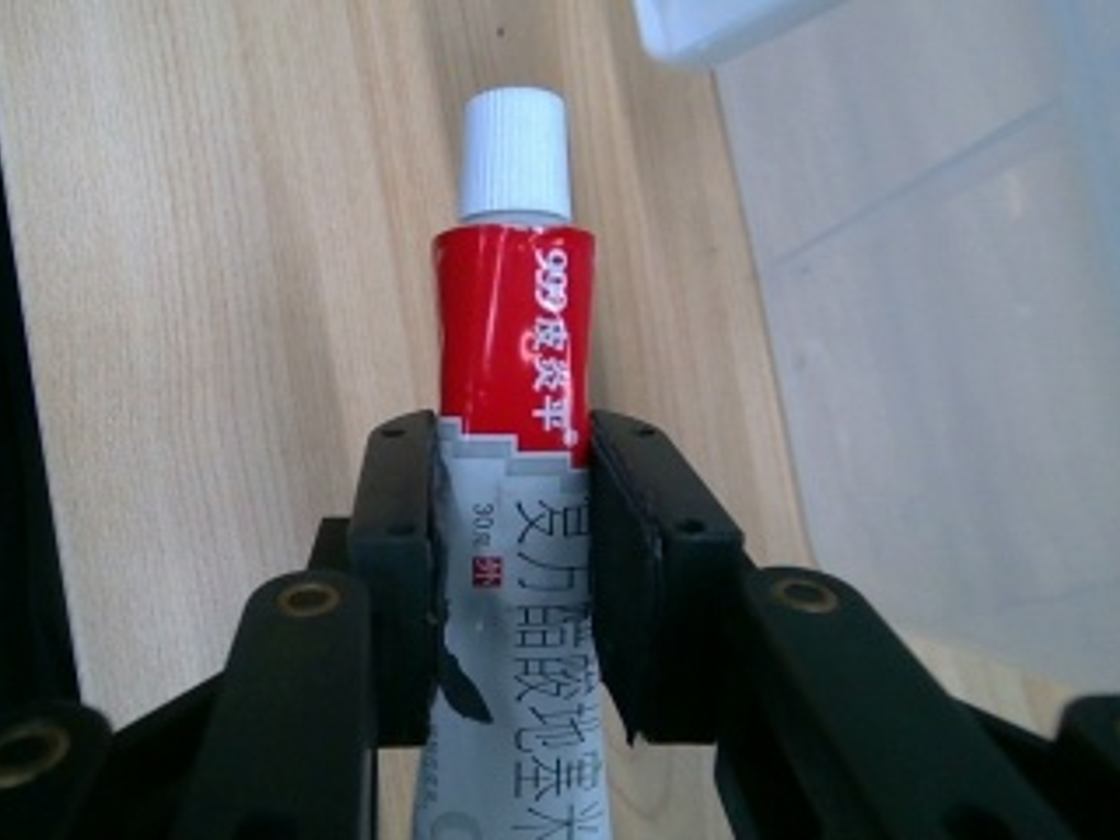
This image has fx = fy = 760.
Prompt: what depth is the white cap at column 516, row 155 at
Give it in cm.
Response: 8.7

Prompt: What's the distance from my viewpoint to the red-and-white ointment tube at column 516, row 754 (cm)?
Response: 8.6

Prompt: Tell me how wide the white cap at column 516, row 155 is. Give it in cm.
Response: 1.2

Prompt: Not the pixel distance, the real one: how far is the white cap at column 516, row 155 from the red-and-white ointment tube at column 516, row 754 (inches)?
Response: 2.7

